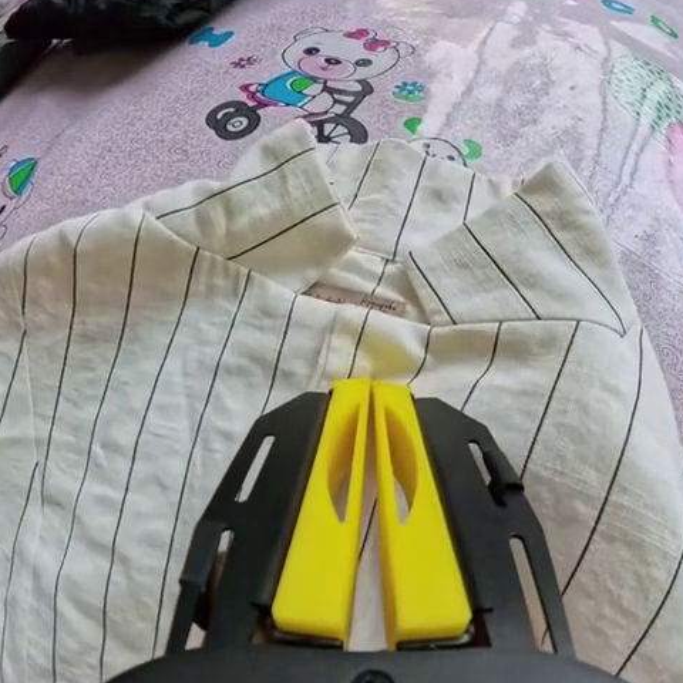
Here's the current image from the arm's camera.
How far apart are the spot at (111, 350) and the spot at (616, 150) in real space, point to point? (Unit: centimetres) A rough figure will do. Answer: My estimate is 29 cm.
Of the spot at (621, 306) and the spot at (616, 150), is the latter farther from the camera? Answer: yes
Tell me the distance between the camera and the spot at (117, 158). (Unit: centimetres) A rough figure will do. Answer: Estimated at 23 cm.
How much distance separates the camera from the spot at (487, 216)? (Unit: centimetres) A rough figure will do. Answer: 16 cm.
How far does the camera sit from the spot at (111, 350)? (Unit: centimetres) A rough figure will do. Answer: Looks like 16 cm.
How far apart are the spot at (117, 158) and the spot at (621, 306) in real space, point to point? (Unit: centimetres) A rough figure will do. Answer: Approximately 30 cm.
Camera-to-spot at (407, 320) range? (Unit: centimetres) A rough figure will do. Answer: That's 15 cm.
